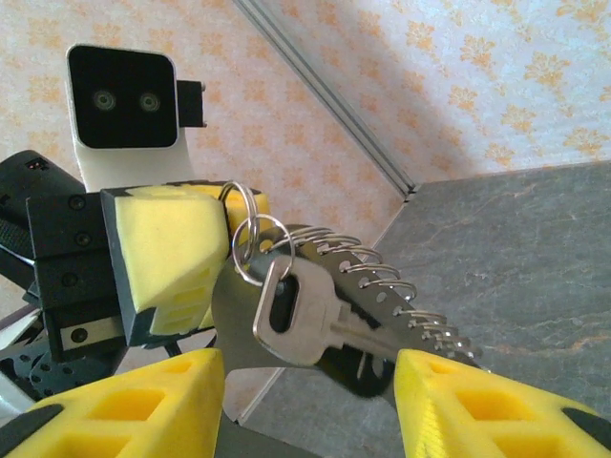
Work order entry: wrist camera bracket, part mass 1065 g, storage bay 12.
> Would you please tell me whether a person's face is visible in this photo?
No, there is no person's face visible in the photo.
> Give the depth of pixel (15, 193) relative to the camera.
201 millimeters.
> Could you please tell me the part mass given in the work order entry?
The part mass given is 1065 g.
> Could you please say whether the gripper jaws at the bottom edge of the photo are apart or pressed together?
The jaws at the bottom edge are apart, with a gap between them.
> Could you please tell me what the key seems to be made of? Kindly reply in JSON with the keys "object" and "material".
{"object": "key", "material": "metal"}
